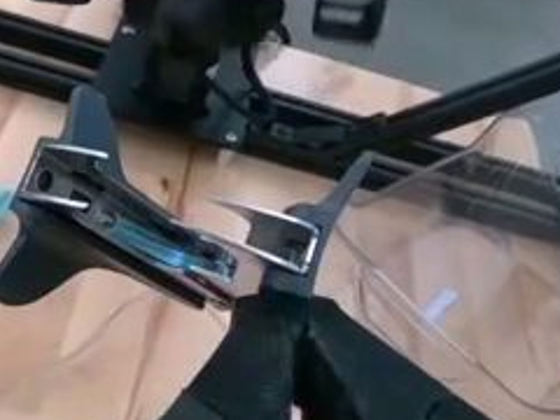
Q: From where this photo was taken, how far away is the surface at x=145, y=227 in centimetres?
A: 12.7cm
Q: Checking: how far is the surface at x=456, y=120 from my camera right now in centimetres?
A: 58.5cm
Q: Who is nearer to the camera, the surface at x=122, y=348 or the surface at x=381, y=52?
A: The surface at x=122, y=348
